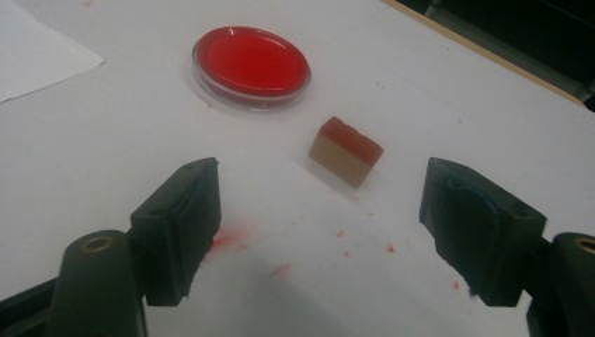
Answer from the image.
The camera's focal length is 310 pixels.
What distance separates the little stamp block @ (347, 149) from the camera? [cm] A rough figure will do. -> about 16 cm
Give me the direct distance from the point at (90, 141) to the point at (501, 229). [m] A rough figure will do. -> about 0.17 m
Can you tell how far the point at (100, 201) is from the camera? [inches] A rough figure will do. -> about 5 in
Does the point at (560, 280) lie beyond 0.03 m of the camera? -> yes
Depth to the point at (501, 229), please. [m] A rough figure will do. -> about 0.07 m
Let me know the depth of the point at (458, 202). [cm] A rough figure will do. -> about 8 cm
